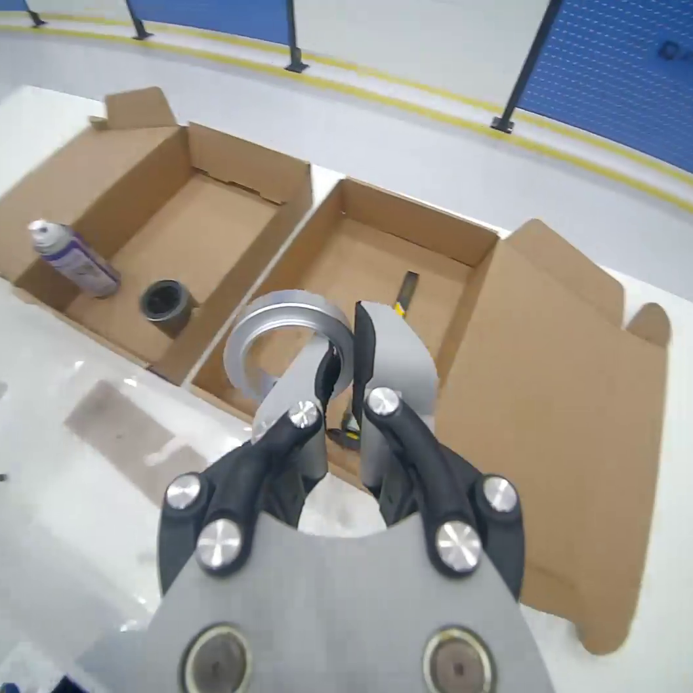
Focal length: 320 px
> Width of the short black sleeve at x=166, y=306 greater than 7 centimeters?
no
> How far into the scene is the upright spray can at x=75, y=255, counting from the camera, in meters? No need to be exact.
approximately 0.33 meters
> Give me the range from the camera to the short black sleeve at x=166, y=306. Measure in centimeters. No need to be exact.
approximately 33 centimeters
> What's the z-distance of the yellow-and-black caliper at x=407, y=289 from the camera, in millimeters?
approximately 404 millimeters
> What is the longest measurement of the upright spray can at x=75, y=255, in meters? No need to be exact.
approximately 0.11 meters
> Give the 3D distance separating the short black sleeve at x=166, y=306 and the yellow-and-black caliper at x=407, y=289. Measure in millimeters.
approximately 284 millimeters
